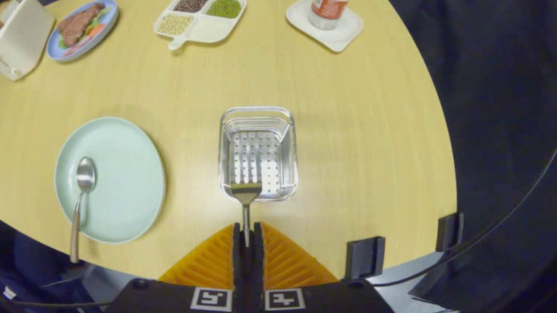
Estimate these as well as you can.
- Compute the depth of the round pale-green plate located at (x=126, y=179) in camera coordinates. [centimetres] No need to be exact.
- 29 cm
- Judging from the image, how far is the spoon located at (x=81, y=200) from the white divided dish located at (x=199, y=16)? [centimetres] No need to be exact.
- 44 cm
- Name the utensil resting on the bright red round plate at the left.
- A spoon, but the plate is pale green.
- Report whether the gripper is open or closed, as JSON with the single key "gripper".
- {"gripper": "closed"}
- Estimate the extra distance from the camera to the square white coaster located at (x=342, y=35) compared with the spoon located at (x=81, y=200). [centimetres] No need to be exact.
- 10 cm
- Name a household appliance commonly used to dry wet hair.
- A hair dryer.
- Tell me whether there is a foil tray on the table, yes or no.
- Yes, there is.
